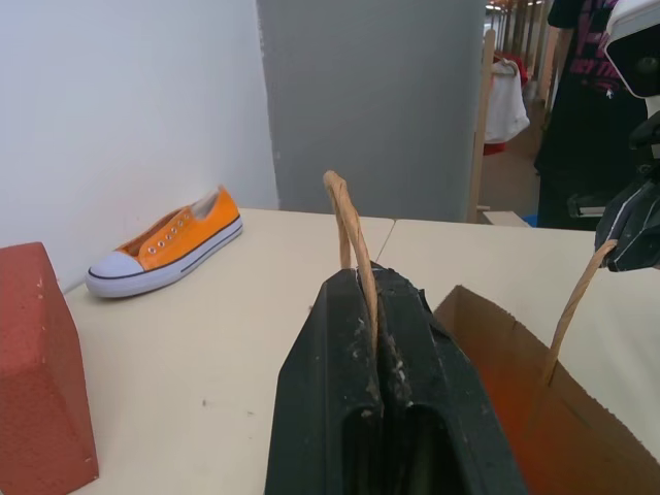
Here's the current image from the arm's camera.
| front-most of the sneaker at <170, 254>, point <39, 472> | Point <39, 472> |
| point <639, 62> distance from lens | 7.4 in |
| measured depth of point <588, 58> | 35.4 in |
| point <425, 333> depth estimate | 2.6 in |
